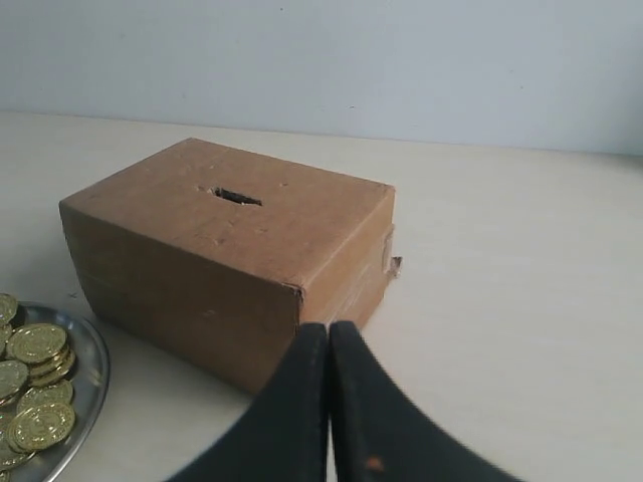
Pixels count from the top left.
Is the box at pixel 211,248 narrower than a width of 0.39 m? Yes
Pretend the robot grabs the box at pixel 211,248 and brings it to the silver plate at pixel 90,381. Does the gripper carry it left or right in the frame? Left
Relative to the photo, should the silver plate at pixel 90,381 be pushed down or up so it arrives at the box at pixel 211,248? Up
